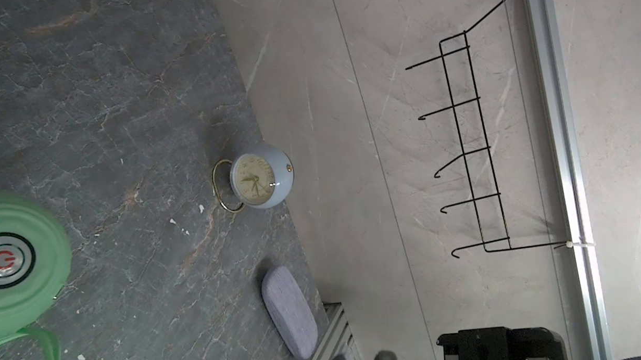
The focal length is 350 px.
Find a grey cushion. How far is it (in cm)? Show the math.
Position in the image: (283, 296)
Opposite edges: (269, 270), (311, 354)
Size in the image = √((311 - 269)² + (354 - 270)²) = 94 px
Physical size ≈ 15.7 cm
Distance = focal length · physical size / size in the image = 350 · 15.7 / 94 = 58.5 cm
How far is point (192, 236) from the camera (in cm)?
44.8
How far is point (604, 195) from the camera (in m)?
0.539
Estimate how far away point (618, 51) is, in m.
0.478
